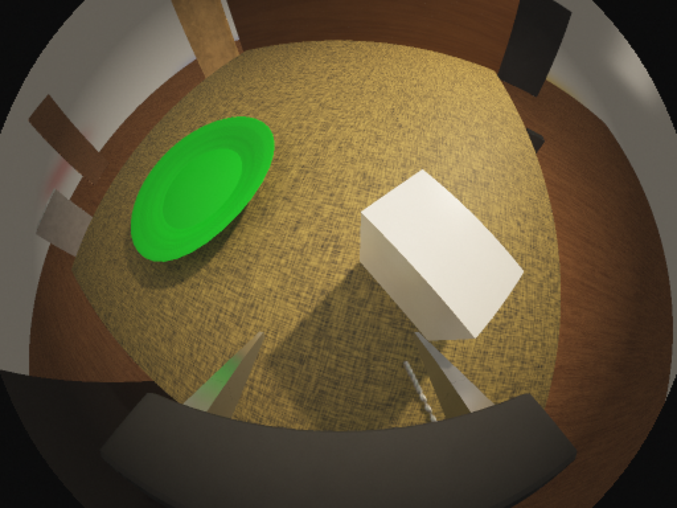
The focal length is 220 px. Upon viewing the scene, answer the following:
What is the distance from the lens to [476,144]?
0.225m

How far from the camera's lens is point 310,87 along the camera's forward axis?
29.7 centimetres

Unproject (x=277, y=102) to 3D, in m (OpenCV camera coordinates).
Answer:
(-0.097, -0.238, 0.287)

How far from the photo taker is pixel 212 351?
0.159m

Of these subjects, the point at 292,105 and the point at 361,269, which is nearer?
the point at 361,269

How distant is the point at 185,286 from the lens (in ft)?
0.601

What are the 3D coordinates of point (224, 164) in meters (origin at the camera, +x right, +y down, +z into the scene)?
(-0.140, -0.110, 0.234)

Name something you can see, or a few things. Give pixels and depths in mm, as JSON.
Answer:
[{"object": "block", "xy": [435, 259], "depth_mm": 99}, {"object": "plate", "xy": [200, 187], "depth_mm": 225}]

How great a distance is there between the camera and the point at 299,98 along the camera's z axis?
0.284 metres

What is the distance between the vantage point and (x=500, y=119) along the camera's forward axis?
249mm

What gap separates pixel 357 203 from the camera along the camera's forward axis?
0.201 metres

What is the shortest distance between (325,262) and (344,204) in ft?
0.191

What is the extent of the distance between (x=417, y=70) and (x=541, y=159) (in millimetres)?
1549

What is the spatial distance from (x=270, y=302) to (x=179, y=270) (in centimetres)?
11.4

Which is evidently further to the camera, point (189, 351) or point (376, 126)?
point (376, 126)

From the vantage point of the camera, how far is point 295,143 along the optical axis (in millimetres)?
240

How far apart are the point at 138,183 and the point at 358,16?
0.634m

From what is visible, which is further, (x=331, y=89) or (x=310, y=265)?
(x=331, y=89)
